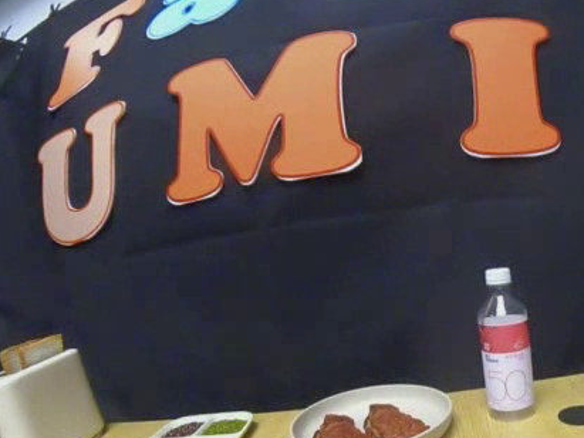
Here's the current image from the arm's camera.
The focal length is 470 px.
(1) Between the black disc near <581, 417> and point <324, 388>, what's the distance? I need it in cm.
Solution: 41.9 centimeters
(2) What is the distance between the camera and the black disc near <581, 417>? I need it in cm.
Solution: 36.4 centimeters
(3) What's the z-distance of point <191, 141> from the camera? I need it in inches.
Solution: 32.6 inches
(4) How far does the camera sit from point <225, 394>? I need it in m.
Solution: 0.758 meters
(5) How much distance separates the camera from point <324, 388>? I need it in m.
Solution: 0.693 meters
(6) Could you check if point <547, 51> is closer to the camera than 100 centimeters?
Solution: Yes
